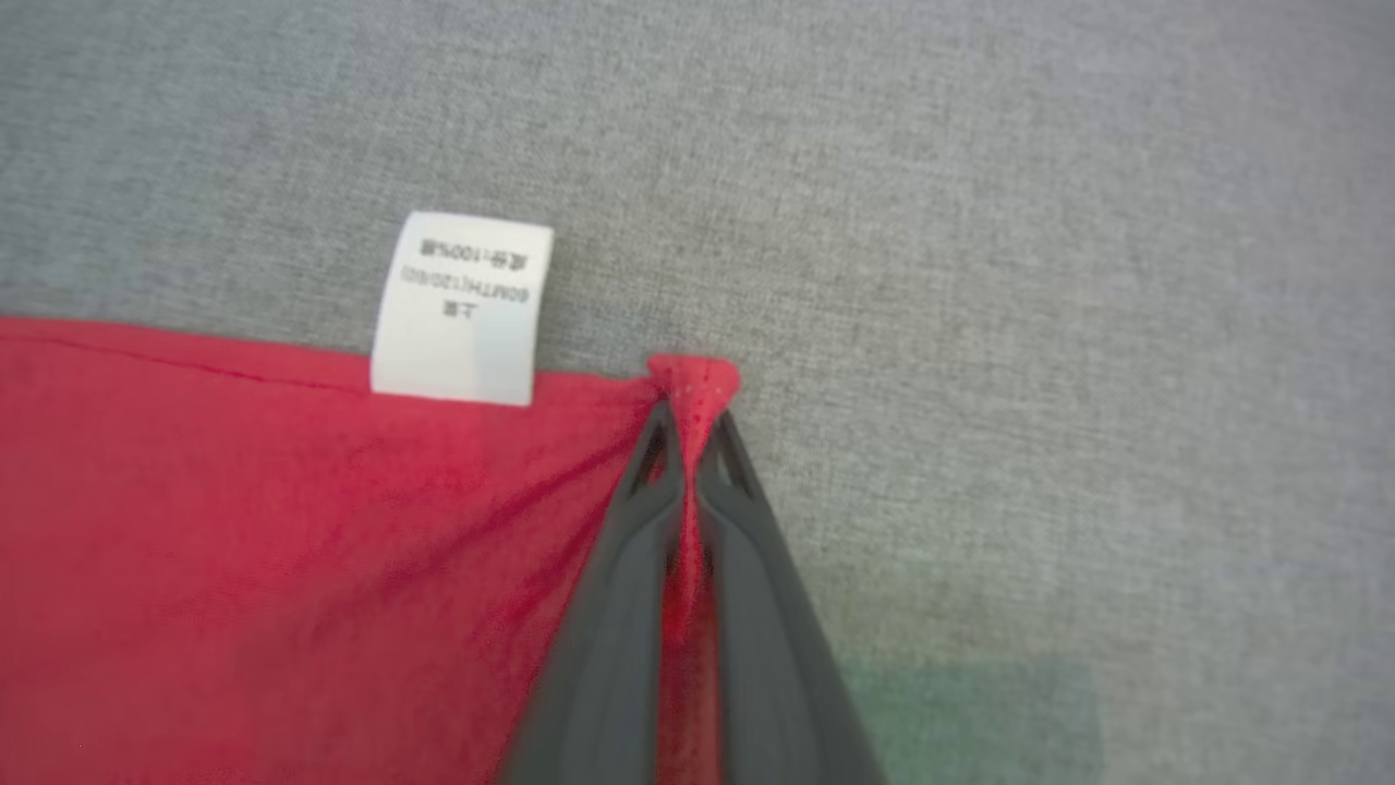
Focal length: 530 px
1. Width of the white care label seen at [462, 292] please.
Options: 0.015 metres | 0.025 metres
0.025 metres
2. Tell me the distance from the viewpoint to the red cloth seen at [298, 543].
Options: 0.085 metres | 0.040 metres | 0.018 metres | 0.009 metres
0.085 metres
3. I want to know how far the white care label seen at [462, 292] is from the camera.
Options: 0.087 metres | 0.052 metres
0.087 metres
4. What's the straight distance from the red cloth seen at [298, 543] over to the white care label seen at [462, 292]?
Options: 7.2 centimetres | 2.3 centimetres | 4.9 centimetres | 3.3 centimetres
4.9 centimetres
